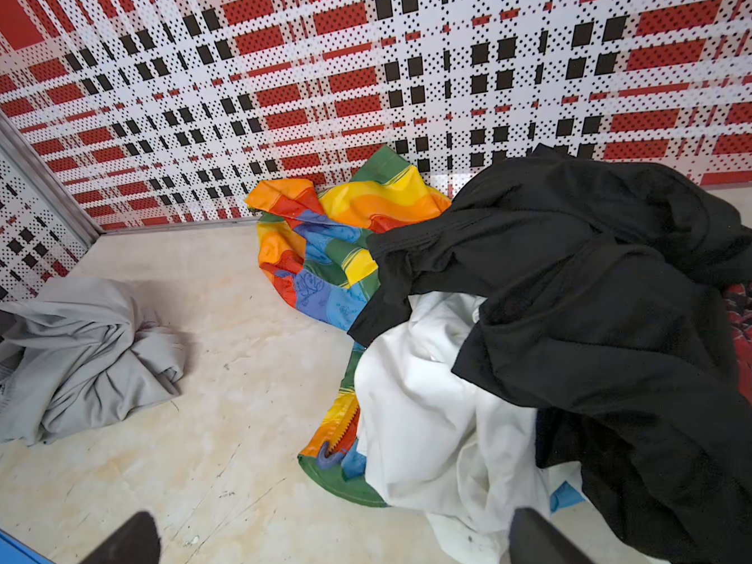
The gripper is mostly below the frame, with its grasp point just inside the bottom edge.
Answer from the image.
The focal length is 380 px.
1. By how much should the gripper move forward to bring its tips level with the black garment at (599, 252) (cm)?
around 13.3 centimetres
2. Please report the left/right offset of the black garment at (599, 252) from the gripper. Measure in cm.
right: 14.2 centimetres
